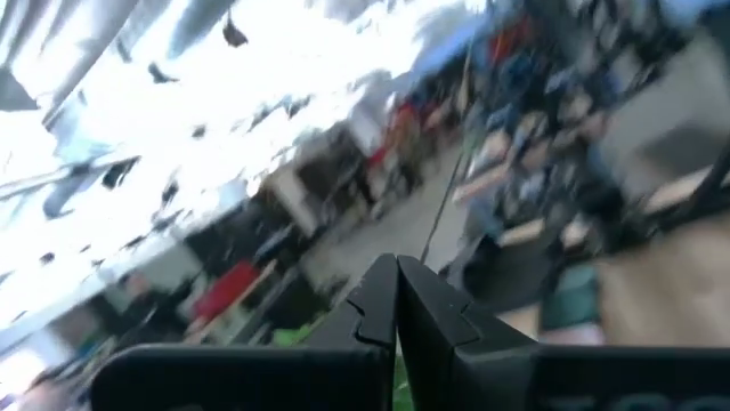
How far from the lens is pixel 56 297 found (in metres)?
3.332

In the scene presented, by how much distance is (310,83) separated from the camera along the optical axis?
416.4 centimetres

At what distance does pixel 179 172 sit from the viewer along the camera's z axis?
393.6cm

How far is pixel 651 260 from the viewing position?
70.1cm

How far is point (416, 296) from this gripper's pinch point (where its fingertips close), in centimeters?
3.1

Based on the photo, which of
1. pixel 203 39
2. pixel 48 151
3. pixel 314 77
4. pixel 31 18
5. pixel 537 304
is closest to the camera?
pixel 537 304

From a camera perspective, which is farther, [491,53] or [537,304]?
[491,53]

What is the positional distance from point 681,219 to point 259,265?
11.483 ft

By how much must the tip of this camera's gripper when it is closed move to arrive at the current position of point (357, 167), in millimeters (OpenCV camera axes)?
(-129, -509, 4261)

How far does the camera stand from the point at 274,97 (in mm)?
4077

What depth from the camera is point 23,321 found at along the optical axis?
316.3cm

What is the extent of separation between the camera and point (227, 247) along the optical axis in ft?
13.078

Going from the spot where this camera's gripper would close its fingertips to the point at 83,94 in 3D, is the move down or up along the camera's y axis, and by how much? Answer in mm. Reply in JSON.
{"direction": "up", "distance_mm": 1042}

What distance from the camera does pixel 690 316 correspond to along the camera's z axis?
21.95 inches

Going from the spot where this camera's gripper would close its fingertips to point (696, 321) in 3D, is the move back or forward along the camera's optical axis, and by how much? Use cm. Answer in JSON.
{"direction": "forward", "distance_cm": 43.8}

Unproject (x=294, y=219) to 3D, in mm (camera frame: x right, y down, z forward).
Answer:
(-834, 125, 4239)

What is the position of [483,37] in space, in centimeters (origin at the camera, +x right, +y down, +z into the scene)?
(111.0, -165.1, 353.2)

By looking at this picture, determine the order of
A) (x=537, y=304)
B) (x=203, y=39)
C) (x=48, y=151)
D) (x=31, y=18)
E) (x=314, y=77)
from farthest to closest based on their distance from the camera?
(x=314, y=77), (x=203, y=39), (x=48, y=151), (x=31, y=18), (x=537, y=304)

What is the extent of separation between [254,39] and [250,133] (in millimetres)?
985

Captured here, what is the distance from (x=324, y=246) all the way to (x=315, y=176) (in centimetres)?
81.7

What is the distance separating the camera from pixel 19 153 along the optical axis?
3135mm

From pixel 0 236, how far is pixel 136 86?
175.2 cm

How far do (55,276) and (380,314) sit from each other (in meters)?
4.406

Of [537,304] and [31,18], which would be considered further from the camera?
[31,18]

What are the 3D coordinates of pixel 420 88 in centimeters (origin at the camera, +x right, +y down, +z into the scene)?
(57.3, -130.8, 401.3)

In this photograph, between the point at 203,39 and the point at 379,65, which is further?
the point at 379,65

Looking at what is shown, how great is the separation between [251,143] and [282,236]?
1.106 meters
